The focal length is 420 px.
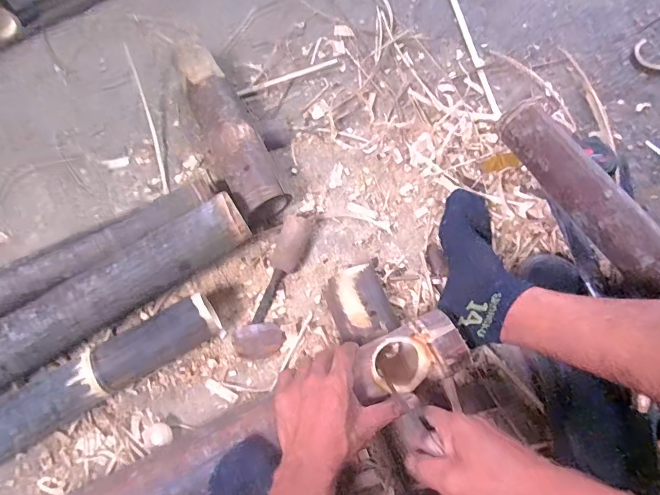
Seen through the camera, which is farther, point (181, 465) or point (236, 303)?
point (236, 303)

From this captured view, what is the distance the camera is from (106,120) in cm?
70.5

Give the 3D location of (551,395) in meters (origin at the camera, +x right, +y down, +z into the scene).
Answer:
(0.288, 0.193, 0.541)

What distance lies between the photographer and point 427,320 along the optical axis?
1.635ft

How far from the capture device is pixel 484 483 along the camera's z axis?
34.0cm

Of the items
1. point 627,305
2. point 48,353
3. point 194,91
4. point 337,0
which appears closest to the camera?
point 627,305

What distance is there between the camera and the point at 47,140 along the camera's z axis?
692mm

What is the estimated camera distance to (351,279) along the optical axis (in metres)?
0.566

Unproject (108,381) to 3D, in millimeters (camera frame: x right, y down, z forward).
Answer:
(-277, 168, 522)

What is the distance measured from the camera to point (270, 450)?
454 millimetres

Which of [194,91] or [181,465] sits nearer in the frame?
[181,465]

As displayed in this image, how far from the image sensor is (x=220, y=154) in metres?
0.610

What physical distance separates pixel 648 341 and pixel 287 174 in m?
0.506

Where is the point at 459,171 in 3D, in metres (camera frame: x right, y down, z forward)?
(0.209, -0.123, 0.674)

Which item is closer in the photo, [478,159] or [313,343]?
[313,343]

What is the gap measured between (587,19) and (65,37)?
94.3 cm

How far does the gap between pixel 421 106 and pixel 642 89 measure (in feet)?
1.271

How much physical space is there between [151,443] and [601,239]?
645 millimetres

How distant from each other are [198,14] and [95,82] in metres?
0.223

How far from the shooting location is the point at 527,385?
1.820ft

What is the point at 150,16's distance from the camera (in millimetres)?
765

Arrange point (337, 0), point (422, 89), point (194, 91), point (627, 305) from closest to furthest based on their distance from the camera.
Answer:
point (627, 305)
point (194, 91)
point (422, 89)
point (337, 0)

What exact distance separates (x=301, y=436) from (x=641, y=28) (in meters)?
0.893
